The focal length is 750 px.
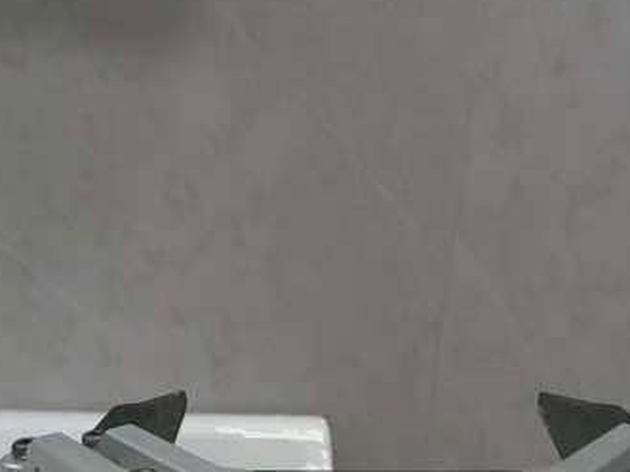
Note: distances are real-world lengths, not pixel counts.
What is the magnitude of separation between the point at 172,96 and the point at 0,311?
0.17m

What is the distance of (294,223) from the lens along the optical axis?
0.48m

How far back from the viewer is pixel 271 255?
1.582 ft

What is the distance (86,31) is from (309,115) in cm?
14.1

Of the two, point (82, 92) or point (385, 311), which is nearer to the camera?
point (82, 92)

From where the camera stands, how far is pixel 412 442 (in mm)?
531

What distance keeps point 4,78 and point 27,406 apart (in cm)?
21.0

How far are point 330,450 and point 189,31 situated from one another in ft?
0.94

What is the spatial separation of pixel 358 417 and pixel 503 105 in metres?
0.24

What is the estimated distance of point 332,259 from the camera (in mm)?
490

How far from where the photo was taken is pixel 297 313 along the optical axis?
494mm

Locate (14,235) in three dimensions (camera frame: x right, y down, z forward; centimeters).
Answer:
(-18.5, -0.1, 45.4)

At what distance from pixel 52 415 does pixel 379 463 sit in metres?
0.23

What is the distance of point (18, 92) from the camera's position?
0.44 m

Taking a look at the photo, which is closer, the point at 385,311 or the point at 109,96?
the point at 109,96

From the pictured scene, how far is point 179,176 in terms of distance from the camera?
461mm

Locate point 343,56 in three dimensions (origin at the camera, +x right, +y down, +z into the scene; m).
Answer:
(0.017, -0.112, 0.460)

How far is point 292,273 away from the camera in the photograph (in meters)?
0.49

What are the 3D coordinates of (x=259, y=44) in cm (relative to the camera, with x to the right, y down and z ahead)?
(-3.4, -11.7, 45.1)

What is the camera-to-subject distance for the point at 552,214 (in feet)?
1.67
